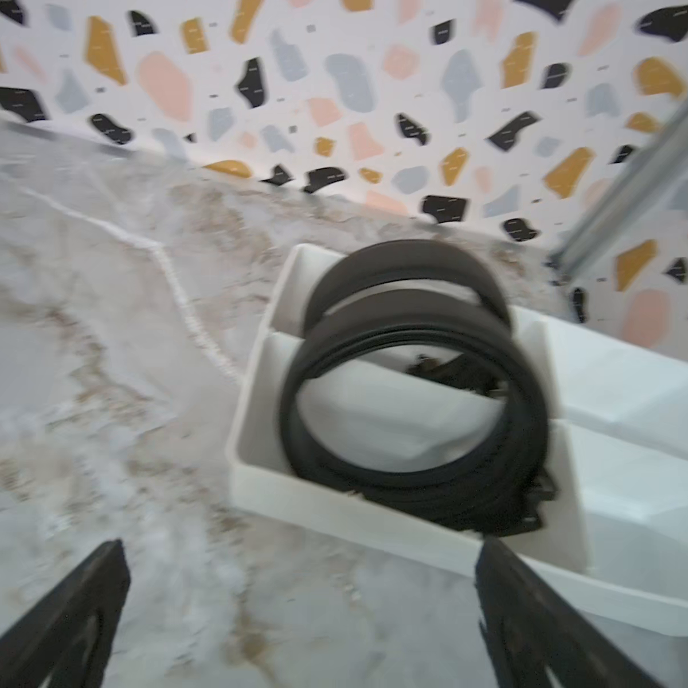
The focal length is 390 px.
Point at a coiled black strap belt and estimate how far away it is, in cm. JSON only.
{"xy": [480, 493], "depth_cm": 22.6}
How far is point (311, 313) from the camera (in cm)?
23.8
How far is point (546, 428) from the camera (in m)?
0.199
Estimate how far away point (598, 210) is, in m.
0.433
